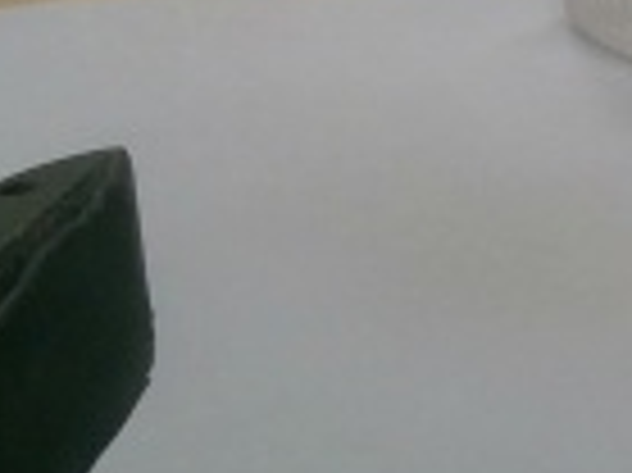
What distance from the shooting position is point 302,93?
36.0 cm

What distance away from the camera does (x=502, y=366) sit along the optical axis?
24.0 cm

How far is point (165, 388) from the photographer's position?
243 millimetres

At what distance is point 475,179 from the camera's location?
0.307 metres

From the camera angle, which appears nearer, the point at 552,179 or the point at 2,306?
the point at 2,306

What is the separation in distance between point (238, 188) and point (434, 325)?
87 mm

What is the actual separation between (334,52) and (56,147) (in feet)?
0.362

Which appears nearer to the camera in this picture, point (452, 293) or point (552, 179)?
point (452, 293)

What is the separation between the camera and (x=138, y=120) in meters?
0.348

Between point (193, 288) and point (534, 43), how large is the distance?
7.51 inches

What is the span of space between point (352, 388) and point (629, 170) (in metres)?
0.128

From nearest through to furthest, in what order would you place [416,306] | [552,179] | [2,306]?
1. [2,306]
2. [416,306]
3. [552,179]

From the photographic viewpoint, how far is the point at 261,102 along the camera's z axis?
35.7cm

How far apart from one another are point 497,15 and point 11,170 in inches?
8.04

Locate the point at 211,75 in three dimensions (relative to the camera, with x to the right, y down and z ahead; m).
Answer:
(-0.037, -0.060, 0.376)

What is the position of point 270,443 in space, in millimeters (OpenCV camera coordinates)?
(-8, 44, 226)

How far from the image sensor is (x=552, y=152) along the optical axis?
0.318 metres

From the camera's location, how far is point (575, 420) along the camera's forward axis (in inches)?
8.79

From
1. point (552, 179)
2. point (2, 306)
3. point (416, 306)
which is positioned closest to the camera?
point (2, 306)

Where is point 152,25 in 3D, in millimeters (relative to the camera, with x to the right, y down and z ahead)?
(-65, -86, 413)

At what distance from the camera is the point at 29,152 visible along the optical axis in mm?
334

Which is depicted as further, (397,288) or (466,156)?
(466,156)

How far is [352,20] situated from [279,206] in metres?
0.138
